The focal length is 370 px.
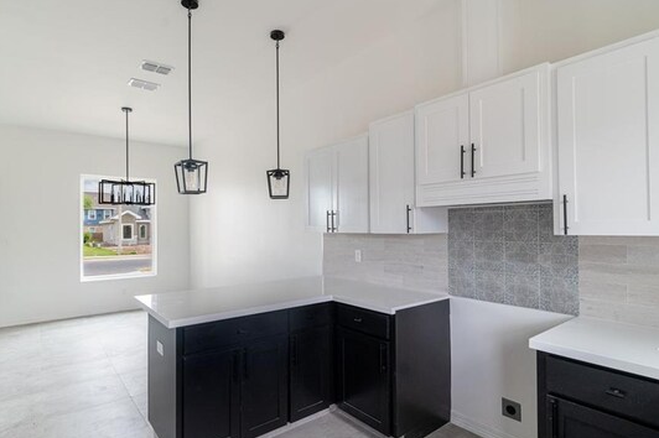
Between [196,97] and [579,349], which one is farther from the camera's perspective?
[196,97]

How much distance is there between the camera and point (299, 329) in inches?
105

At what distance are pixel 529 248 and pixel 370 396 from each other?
1455 mm

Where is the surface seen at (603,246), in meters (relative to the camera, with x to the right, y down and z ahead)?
(1.50, 0.15, 2.09)

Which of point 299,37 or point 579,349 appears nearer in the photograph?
point 579,349

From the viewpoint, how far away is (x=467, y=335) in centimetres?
272

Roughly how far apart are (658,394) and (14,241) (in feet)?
23.8

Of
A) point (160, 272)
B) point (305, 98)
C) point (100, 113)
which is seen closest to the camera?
point (305, 98)

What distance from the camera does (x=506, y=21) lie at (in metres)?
2.43

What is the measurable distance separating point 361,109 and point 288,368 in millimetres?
2397

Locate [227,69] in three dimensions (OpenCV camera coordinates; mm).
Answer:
(-1064, -1548, 3801)

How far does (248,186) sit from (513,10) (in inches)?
151

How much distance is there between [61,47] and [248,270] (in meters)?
3.30

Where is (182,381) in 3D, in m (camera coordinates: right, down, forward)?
(-0.87, 0.97, 2.15)

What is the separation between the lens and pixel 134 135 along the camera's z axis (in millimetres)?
6204

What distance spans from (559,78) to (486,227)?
105 cm

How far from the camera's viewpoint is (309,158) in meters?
3.54

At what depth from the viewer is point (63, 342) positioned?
15.5 ft

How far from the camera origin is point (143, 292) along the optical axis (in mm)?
6685

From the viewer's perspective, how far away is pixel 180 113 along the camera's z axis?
16.8 ft

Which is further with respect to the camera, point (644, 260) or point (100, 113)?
point (100, 113)

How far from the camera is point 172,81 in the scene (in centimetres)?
402

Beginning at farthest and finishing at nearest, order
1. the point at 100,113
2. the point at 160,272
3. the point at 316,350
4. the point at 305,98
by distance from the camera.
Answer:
the point at 160,272
the point at 100,113
the point at 305,98
the point at 316,350
